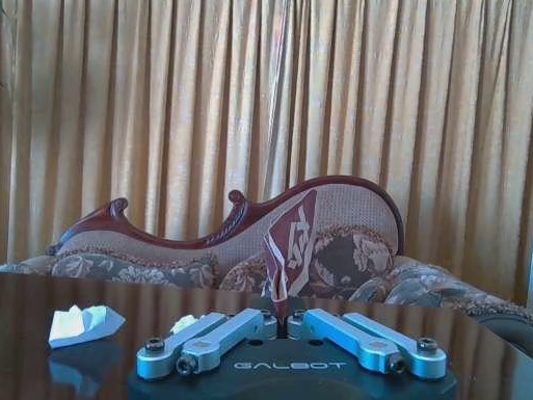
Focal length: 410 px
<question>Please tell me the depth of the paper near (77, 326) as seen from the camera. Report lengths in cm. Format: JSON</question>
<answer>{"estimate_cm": 46.9}</answer>
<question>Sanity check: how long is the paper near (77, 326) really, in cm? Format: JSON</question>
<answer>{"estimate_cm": 8.2}</answer>
